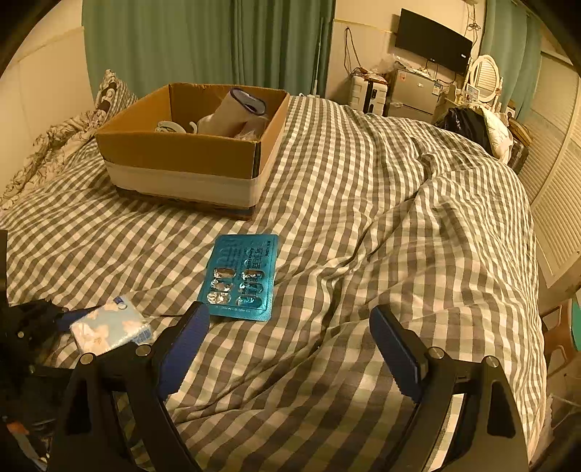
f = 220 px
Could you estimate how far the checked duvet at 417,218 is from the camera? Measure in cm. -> roughly 22.6 cm
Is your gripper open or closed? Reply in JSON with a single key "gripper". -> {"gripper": "open"}
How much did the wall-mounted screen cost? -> Can't tell from a photo.
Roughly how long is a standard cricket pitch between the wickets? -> About 20 metres (22 yards).
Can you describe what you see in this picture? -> An open cardboard box and a teal blister pack lie on a bed with a checked cover, with a dark gripper in the foreground and green curtains, a screen and a round mirror in the background.
